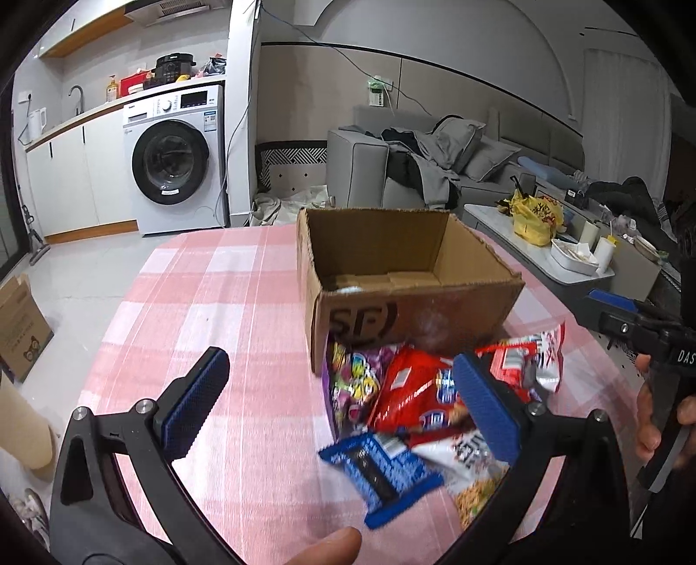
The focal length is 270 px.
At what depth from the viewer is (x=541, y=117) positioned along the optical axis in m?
2.179

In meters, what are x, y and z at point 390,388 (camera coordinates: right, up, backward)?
(0.040, -0.094, -0.207)

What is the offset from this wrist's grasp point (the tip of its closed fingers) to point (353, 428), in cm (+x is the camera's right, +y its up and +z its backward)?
(1.0, -9.7, -7.3)

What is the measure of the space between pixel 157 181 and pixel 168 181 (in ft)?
0.299

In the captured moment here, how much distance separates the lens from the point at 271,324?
1.154 ft

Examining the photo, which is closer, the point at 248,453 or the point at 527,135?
the point at 248,453

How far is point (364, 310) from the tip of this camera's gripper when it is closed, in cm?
10.2

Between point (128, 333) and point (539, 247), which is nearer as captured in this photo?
point (128, 333)

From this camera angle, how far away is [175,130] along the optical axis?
4.189ft

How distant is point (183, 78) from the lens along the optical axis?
48.51 inches

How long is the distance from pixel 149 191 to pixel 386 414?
6.521 feet

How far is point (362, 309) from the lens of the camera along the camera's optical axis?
0.230 meters

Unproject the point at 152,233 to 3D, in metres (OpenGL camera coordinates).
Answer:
(-1.484, 0.330, -1.694)

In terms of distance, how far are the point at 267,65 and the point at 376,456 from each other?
7.698 ft

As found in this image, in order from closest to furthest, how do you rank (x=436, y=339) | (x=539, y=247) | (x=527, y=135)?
(x=436, y=339) → (x=539, y=247) → (x=527, y=135)

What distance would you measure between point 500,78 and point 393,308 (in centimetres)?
317.4

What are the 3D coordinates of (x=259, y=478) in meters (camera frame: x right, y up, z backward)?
(-0.074, -0.181, -0.180)

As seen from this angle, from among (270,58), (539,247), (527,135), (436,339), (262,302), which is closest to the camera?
(436,339)

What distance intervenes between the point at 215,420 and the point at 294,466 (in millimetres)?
94

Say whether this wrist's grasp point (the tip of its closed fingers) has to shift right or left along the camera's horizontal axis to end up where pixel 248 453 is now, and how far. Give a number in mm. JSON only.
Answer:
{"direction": "left", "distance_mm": 88}

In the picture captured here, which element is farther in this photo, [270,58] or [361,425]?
[270,58]

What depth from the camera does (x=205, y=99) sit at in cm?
123.7

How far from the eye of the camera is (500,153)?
1.942 metres

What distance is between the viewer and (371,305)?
22.9cm

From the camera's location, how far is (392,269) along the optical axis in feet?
1.448

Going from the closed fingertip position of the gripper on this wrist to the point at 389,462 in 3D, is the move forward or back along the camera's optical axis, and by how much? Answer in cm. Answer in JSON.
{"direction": "forward", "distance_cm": 3.9}

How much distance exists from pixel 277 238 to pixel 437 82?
2.380m
